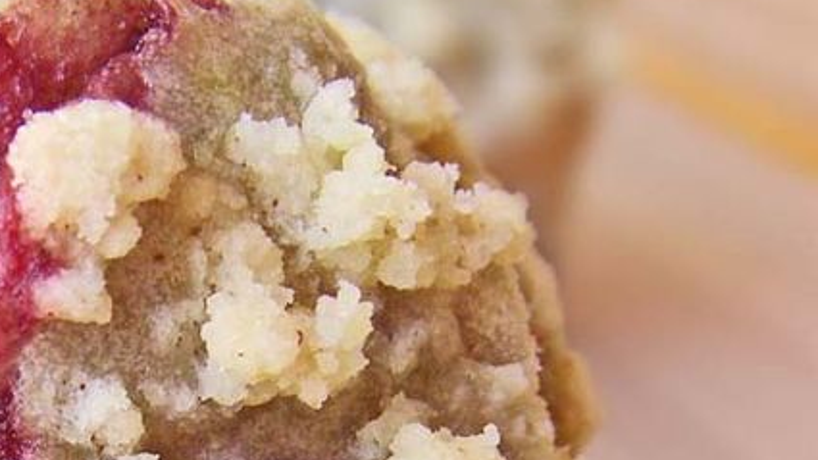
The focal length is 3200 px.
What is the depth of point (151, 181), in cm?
17.1
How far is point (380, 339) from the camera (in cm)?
18.0
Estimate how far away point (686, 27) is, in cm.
44.6
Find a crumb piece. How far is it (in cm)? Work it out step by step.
Pixel: (374, 201)
Edge pixels: (228, 135), (512, 258)
Span in pixels = √((512 - 228)² + (258 - 135)²) = 309 px
Physical span ≈ 1.7 cm
Distance = focal length · physical span / span in pixels = 3200 · 1.7 / 309 = 17.6 cm
